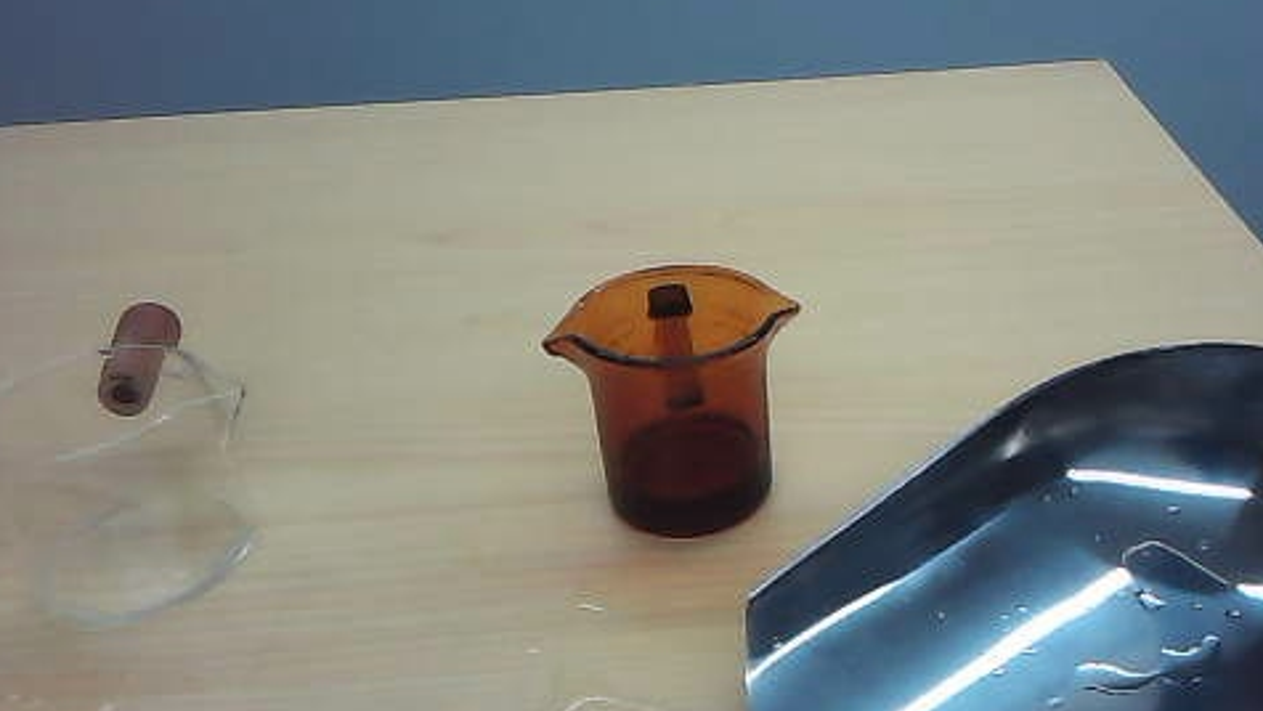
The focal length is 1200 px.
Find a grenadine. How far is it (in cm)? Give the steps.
Position in the image: (691, 489)
Edge pixels: (638, 528), (681, 266)
Apparent size = √((681 − 638)² + (528 − 266)²) = 266 px
Physical size ≈ 7.9 cm
Depth = focal length × physical size / apparent size = 1200 × 7.9 / 266 = 35.6 cm
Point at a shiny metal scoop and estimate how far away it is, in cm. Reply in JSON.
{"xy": [1123, 608], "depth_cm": 30.1}
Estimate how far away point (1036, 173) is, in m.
0.561
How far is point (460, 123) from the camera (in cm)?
66.4
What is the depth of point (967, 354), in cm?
42.7
